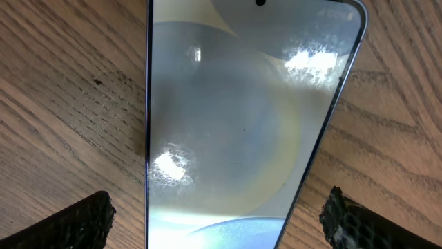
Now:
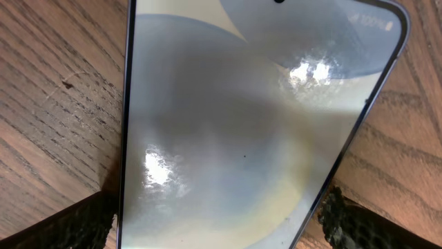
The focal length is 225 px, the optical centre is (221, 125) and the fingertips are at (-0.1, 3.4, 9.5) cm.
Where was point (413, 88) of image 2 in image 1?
[378, 66]
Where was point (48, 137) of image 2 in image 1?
[84, 124]
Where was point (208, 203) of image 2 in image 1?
[218, 174]
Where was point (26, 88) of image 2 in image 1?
[67, 87]
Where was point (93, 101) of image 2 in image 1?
[117, 93]
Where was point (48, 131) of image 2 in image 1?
[84, 120]
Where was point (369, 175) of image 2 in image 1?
[350, 144]
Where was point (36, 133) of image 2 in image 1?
[75, 121]
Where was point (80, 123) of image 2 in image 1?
[108, 112]
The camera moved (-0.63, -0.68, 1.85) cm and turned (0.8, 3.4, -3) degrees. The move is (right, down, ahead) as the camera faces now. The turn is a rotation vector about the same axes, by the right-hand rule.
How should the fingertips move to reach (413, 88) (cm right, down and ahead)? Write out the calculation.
Match in image 1: (378, 66)
Lens distortion: small
With the camera's turn undone = (378, 66) rotated by (-0.8, -3.4, 3) degrees = (361, 79)
Disparity in x = 361 − 413 = -52 px
Pixels from centre = 361 − 221 = 140 px
Depth = (focal length × move right − pixels from centre × move ahead) / disparity = (225 × (-0.63) − 140 × 1.85) / (-52) = (-141.75 − 259) / (-52) = -400.75 / (-52) = 7.7 cm
Right of the camera = (x − centre x) × depth / focal length = (413 − 221) × 7.7 / 225 = 6.6 cm
Down from the camera = (y − centre y) × depth / focal length = (88 − 125) × 7.7 / 225 = -1.3 cm
Offset = (right, down, depth) − fingertips = (6.6, -1.3, 7.7) − (-0.1, 3.4, 9.5) = (6.7, -4.7, -1.8) cm
If I closed now, would that point be between the fingertips? no
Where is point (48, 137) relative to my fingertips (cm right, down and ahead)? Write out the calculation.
Match in image 1: (84, 124)
Lens distortion: small
With the camera's turn undone = (84, 124) rotated by (-0.8, -3.4, 3) degrees = (65, 119)
Disparity in y = 119 − 137 = -18 px
Pixels from centre = 119 − 125 = -6 px
Depth = (focal length × move down − pixels from centre × move ahead) / disparity = (225 × (-0.68) − (-6) × 1.85) / (-18) = (-153 − (-11.1)) / (-18) = -141.9 / (-18) = 7.9 cm
Right of the camera = (x − centre x) × depth / focal length = (48 − 221) × 7.9 / 225 = -6.1 cm
Down from the camera = (y − centre y) × depth / focal length = (137 − 125) × 7.9 / 225 = 0.4 cm
Offset = (right, down, depth) − fingertips = (-6.1, 0.4, 7.9) − (-0.1, 3.4, 9.5) = (-6.0, -3.0, -1.6) cm
If I closed now, would that point be between the fingertips? no
